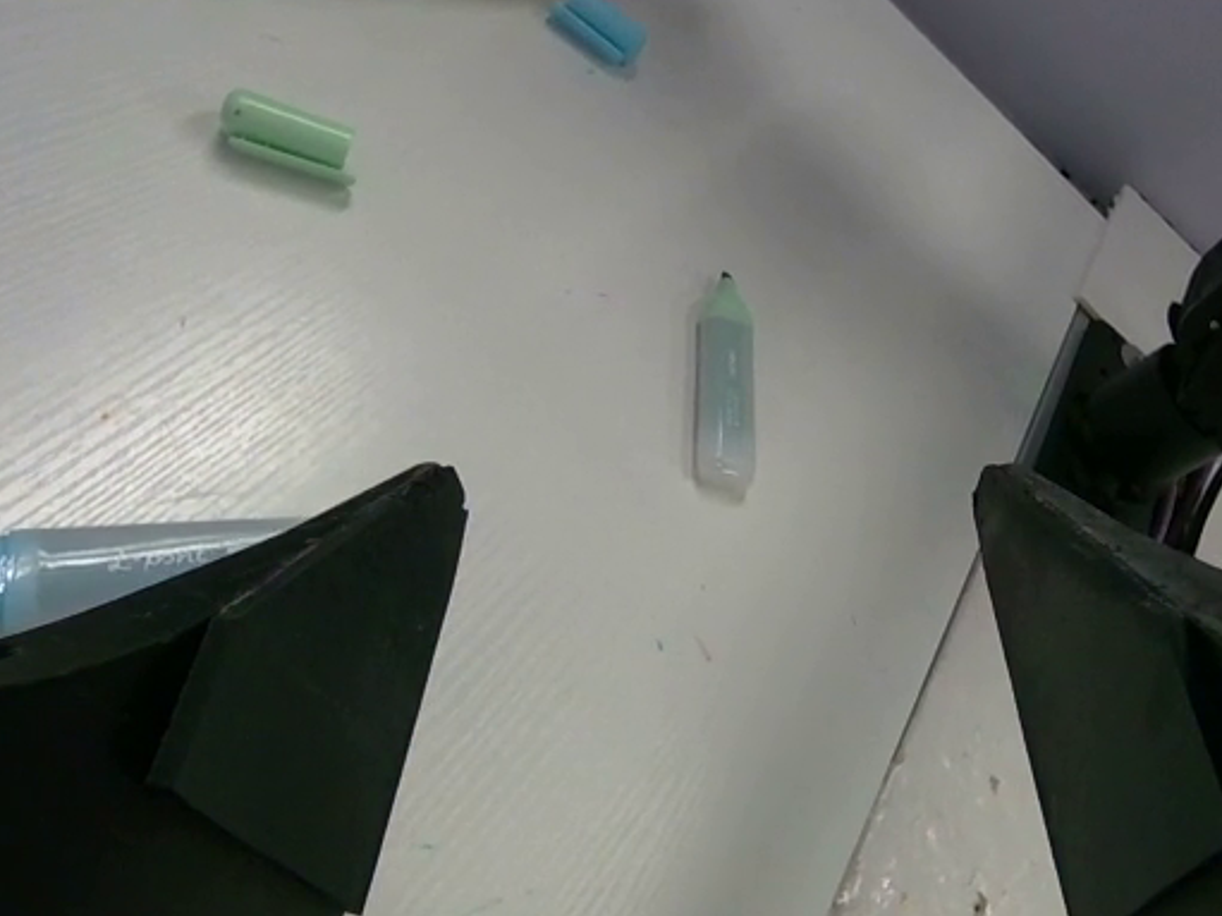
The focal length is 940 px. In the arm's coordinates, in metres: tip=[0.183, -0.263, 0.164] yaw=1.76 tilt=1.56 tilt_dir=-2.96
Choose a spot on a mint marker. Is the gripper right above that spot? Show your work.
Mint marker: at (723, 414)
Spot straight below the gripper: (435, 746)
Error right in the picture: about 0.081 m
Error up in the picture: about 0.134 m
Picture right, in the arm's axes = (cos(yaw), sin(yaw)) = (cos(1.76), sin(1.76)) = (-0.188, 0.982)
Picture up, in the arm's axes = (-sin(yaw), cos(yaw)) = (-0.982, -0.188)
Move = error right * picture right + error up * picture up = 0.081 * (-0.188, 0.982) + 0.134 * (-0.982, -0.188) = (-0.147, 0.054) m
Goal = tip + move = (0.183, -0.263) + (-0.147, 0.054) = (0.036, -0.209) m
Length of the move = sqrt((-0.147)^2 + 0.054^2) = 0.157 m
Lined up (within 0.02 m)? 0.157 >= 0.02, so no
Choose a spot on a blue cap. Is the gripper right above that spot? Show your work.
Blue cap: at (594, 25)
Spot straight below the gripper: (435, 746)
Error right in the picture: about 0.000 m
Error up in the picture: about 0.325 m
Picture right, in the arm's axes = (cos(yaw), sin(yaw)) = (cos(1.76), sin(1.76)) = (-0.188, 0.982)
Picture up, in the arm's axes = (-sin(yaw), cos(yaw)) = (-0.982, -0.188)
Move = error right * picture right + error up * picture up = 0.000 * (-0.188, 0.982) + 0.325 * (-0.982, -0.188) = (-0.319, -0.061) m
Goal = tip + move = (0.183, -0.263) + (-0.319, -0.061) = (-0.136, -0.324) m
Length of the move = sqrt((-0.319)^2 + (-0.061)^2) = 0.325 m
Lined up (within 0.02 m)? 0.325 >= 0.02, so no
